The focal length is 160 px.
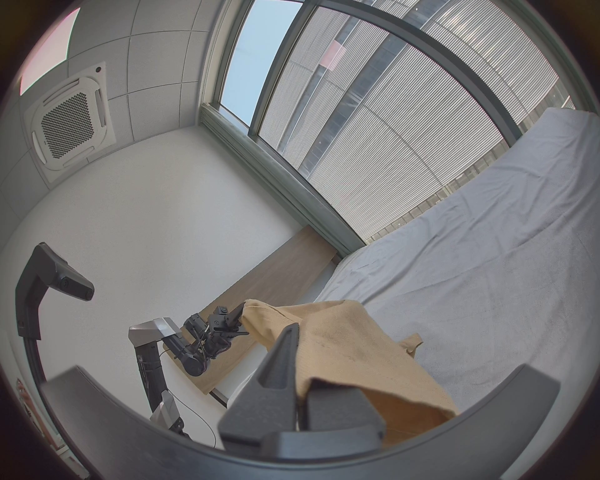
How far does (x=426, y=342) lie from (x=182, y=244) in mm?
1406

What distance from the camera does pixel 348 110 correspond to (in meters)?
0.958

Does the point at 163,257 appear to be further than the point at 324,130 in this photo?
No

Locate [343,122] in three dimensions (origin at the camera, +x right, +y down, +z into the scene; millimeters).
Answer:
(329, -888, 1031)

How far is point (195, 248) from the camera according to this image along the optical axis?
106.9cm

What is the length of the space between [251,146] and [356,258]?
1.414 m

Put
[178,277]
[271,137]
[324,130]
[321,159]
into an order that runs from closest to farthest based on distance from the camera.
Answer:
[178,277]
[324,130]
[321,159]
[271,137]

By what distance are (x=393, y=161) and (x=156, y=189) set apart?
1949 millimetres

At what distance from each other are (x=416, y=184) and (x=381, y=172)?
0.264m

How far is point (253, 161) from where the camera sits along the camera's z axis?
4.911ft

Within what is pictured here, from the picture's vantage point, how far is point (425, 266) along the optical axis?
50.2 cm

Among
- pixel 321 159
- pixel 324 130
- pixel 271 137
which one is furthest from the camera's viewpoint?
pixel 271 137

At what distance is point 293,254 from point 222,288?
61.4 centimetres

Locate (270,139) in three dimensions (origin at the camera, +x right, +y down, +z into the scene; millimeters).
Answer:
(-314, -1074, 1543)

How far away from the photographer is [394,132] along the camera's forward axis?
862 mm

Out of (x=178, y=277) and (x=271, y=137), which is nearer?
(x=178, y=277)

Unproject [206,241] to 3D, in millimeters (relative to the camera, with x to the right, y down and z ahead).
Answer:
(-712, 11, 1132)

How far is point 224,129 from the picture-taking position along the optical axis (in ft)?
4.853

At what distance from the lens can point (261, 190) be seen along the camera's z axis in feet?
5.312

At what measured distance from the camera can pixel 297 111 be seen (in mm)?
1193

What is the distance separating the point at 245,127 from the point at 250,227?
1.236 metres

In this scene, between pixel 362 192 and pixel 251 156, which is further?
pixel 251 156

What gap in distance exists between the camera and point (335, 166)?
1.268 meters
